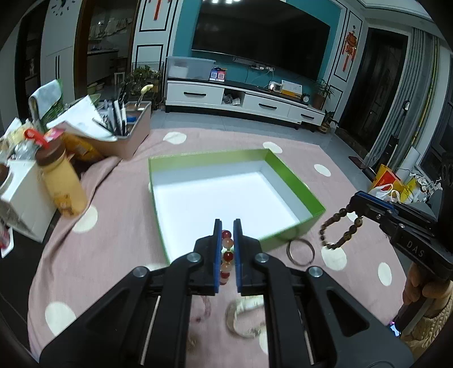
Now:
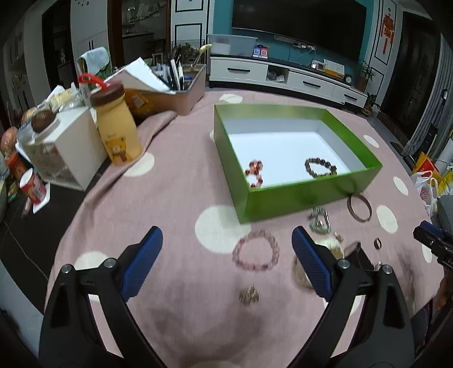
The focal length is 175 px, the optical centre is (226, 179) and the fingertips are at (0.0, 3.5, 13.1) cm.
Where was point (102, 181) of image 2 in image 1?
[54, 237]
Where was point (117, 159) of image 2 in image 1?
[65, 213]
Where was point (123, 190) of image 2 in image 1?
[72, 245]
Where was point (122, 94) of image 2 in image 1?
[62, 152]
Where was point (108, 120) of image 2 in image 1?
[52, 178]
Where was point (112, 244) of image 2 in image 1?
[70, 296]
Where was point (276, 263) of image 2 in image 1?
[209, 316]
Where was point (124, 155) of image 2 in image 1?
[71, 210]
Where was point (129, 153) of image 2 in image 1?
[75, 207]
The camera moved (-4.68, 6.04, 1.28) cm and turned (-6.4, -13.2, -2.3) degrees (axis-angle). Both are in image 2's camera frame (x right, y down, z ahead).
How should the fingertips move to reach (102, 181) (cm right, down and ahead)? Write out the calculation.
Match in image 1: (54, 237)
Lens distortion: too large to triangulate
Depth ≈ 22.9 cm
Right of the camera ≈ -20.1 cm
Down from the camera ≈ 0.4 cm
Offset = (right, down, depth) - fingertips = (-20.1, 0.4, 22.9) - (0.0, 3.5, 13.1) = (-20.1, -3.1, 9.8) cm
Between the fingers? no
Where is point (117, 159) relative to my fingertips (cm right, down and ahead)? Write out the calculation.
Match in image 1: (65, 213)
Lens distortion: too large to triangulate
Depth ≈ 26.9 cm
Right of the camera ≈ -19.8 cm
Down from the camera ≈ -3.6 cm
Offset = (right, down, depth) - fingertips = (-19.8, -3.6, 26.9) - (0.0, 3.5, 13.1) = (-19.8, -7.1, 13.8) cm
Between the fingers? no
